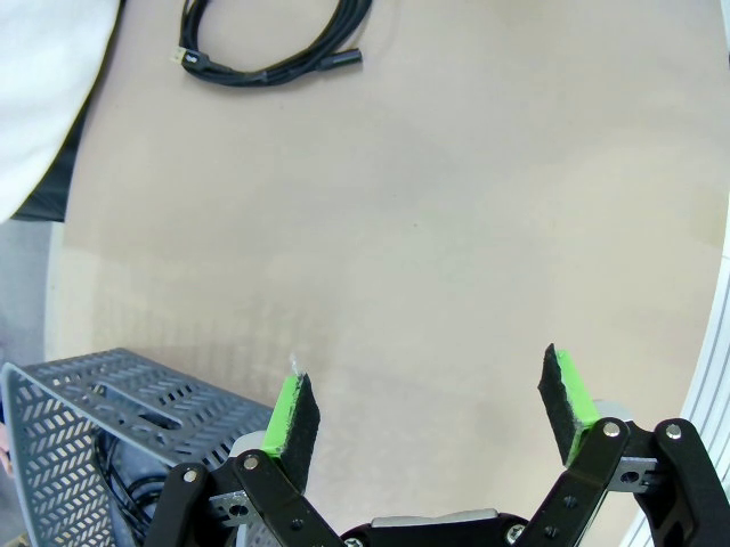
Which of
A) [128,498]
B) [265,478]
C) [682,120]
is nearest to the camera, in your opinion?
[265,478]

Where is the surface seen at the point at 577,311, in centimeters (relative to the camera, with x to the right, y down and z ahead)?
(15.2, 2.3, 27.2)

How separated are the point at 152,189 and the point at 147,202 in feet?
0.038

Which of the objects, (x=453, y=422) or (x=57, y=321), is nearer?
(x=453, y=422)

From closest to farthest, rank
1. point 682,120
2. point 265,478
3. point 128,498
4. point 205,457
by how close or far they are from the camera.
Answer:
point 265,478 < point 205,457 < point 682,120 < point 128,498

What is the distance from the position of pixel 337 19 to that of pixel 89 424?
422mm

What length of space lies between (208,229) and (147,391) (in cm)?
13.5

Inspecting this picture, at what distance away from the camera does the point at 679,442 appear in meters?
0.075

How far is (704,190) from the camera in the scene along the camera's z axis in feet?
0.807

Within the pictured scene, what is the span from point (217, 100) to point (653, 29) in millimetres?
375

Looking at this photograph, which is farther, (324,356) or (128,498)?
(128,498)

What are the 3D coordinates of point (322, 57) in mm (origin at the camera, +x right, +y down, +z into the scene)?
(-33, -166, 279)

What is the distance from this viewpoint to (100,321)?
1.119 ft

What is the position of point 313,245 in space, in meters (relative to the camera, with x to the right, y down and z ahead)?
(-0.039, -0.025, 0.300)

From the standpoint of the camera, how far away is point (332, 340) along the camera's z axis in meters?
0.303

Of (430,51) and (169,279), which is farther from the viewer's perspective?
(169,279)

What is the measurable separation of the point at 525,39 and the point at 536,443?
31.0 cm

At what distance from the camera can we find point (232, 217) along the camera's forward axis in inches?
12.17

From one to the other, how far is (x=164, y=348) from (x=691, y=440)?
0.362 m

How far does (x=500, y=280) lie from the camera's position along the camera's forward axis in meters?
0.280

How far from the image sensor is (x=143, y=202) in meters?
0.323

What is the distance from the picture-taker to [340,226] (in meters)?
0.296

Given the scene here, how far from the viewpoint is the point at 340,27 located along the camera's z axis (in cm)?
27.5
